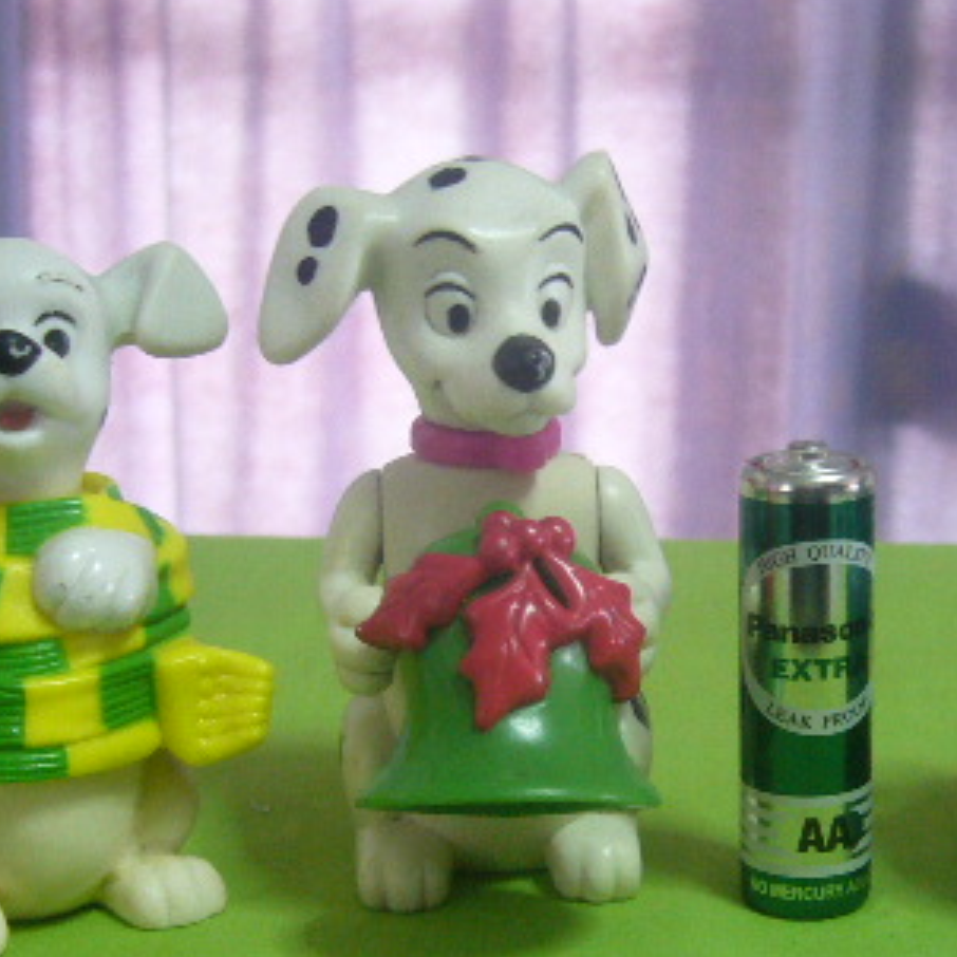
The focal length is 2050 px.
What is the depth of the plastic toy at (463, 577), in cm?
23.0
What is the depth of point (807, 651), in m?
0.214
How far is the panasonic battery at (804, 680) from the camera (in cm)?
22.1
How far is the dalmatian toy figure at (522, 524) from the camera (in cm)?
23.0
